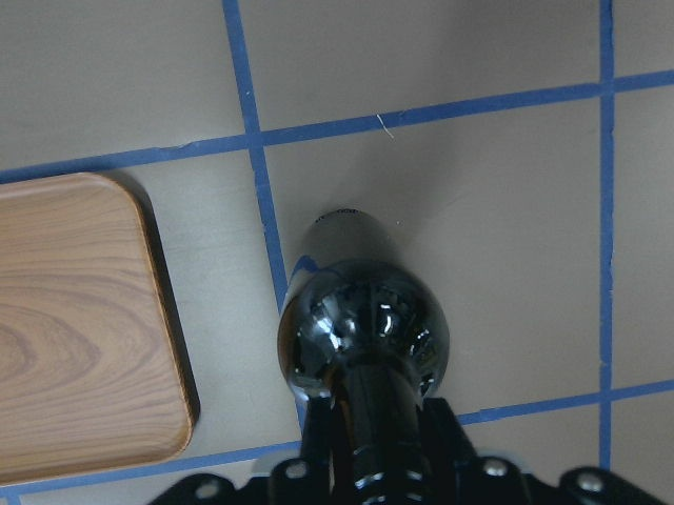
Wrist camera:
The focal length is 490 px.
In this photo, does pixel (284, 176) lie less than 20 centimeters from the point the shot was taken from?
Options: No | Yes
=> No
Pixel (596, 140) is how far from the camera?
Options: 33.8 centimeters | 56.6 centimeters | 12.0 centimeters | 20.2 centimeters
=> 33.8 centimeters
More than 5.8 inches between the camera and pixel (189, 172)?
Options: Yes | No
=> Yes
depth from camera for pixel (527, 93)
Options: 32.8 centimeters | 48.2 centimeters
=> 32.8 centimeters
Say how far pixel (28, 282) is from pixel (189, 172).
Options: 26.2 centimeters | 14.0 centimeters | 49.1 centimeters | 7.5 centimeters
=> 14.0 centimeters
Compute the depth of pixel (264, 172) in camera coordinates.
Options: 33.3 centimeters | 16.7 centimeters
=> 33.3 centimeters
